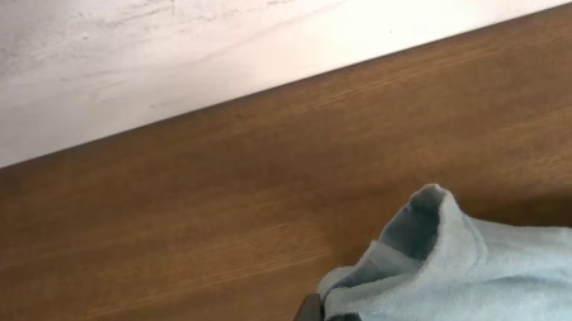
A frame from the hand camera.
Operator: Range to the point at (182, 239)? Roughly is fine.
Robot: 34 centimetres
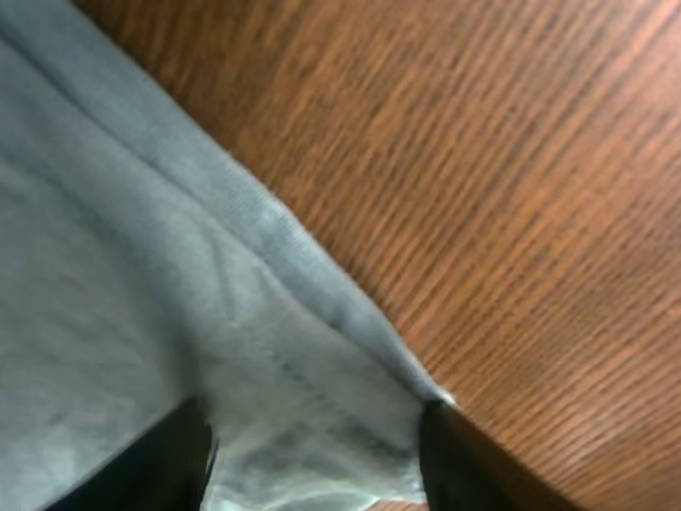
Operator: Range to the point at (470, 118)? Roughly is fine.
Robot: 6 centimetres
